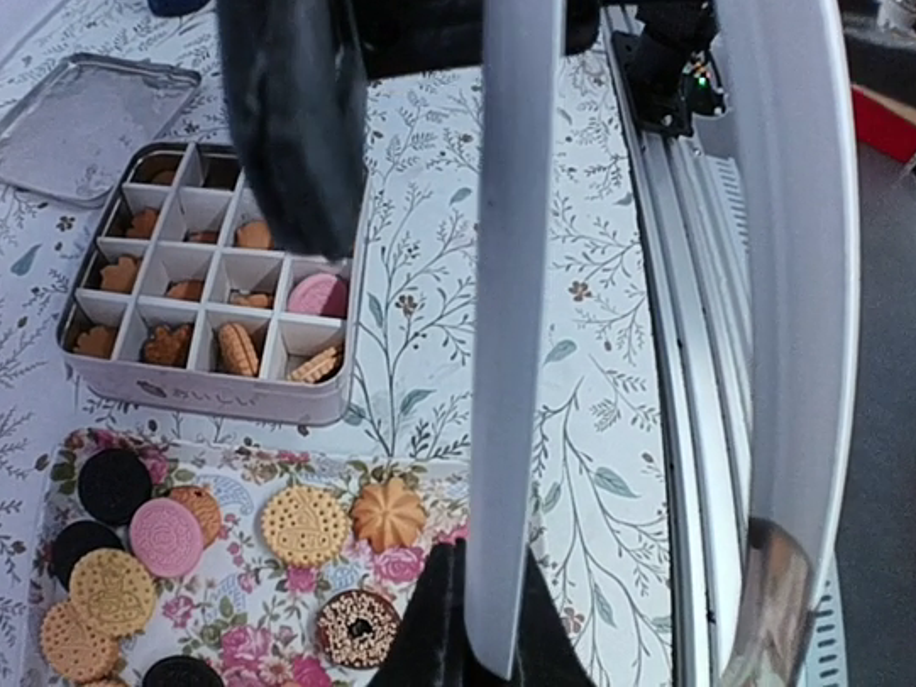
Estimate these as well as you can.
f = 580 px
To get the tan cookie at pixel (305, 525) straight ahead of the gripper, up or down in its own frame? down
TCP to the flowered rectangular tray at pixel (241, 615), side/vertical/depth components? 0.129 m left, 0.188 m down and 0.089 m forward
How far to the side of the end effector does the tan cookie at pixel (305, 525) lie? 0.095 m left
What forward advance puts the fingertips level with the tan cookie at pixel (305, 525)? around 0.135 m
